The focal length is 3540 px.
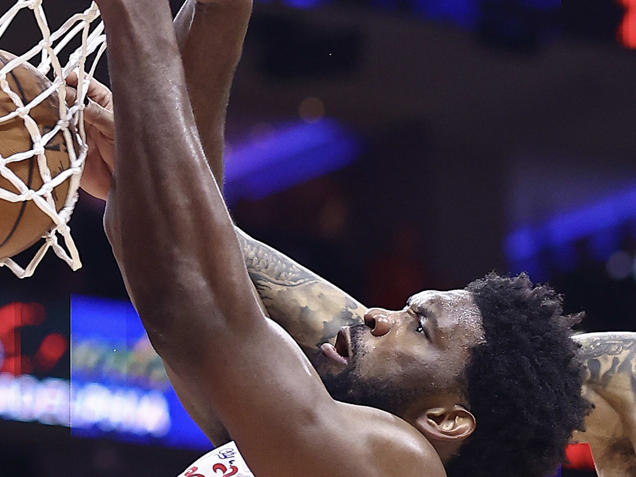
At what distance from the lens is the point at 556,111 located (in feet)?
80.0

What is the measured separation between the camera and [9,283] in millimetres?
19779

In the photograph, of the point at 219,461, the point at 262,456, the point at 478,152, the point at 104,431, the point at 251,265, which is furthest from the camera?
the point at 478,152

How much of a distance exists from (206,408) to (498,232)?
1862cm

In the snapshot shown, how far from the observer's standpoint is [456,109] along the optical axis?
23.8m

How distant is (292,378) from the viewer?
4.60m

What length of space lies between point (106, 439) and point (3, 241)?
1475cm

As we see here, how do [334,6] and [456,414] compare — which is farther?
[334,6]

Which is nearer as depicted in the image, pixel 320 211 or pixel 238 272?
pixel 238 272

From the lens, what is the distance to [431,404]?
522 centimetres

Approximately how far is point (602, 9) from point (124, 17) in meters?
18.0

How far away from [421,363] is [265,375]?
2.42ft

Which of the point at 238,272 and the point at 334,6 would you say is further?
the point at 334,6

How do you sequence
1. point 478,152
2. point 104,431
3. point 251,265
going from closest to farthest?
point 251,265 → point 104,431 → point 478,152

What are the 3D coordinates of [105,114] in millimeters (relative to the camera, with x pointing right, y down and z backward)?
(-338, -196, -5618)

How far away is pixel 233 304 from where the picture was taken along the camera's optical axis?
453cm

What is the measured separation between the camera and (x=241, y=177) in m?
25.6

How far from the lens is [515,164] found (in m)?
27.2

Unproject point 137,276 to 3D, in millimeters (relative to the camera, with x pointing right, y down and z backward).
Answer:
(-231, 49, -4517)

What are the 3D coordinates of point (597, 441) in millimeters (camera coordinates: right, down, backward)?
(598, 436, -7579)

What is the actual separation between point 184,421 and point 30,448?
0.90 meters

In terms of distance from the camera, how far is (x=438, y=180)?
78.9 ft

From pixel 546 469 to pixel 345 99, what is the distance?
17702mm
